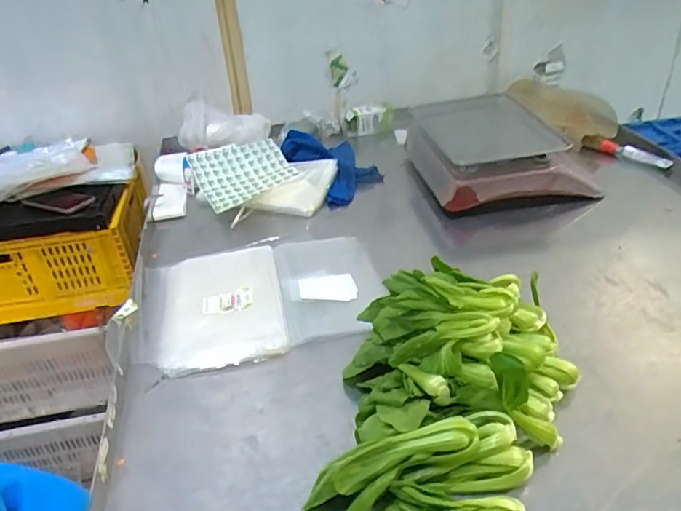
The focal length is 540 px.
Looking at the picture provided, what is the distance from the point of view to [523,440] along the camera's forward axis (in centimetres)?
64.1

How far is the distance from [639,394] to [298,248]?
1.895ft

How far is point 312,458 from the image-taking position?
0.633m

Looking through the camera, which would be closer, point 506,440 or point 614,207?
point 506,440

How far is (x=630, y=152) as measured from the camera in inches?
46.71

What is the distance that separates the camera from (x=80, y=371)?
1353mm

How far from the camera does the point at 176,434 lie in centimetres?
67.3

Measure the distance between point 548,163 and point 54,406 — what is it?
1.295 meters

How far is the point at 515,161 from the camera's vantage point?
100.7cm

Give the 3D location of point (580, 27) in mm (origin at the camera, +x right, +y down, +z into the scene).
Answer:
(653, -620, 1465)

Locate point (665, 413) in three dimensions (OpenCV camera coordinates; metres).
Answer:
(0.391, 0.189, 0.649)

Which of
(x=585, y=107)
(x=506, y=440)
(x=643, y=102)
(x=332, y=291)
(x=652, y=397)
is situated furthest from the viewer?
(x=643, y=102)

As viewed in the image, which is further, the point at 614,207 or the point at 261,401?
the point at 614,207

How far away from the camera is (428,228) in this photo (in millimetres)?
1049

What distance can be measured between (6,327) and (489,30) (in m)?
1.462

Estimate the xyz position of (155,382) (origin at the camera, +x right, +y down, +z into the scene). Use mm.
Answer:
(-255, 175, 742)

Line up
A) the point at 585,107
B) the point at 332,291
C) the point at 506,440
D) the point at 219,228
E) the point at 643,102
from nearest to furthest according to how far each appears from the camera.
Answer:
the point at 506,440
the point at 332,291
the point at 219,228
the point at 585,107
the point at 643,102

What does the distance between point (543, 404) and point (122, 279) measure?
100.4 centimetres

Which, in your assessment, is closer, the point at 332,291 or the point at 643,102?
the point at 332,291

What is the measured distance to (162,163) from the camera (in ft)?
4.187

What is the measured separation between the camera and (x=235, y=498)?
0.595 metres

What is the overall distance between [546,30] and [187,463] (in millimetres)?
1408

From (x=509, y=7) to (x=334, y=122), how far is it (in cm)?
58.5
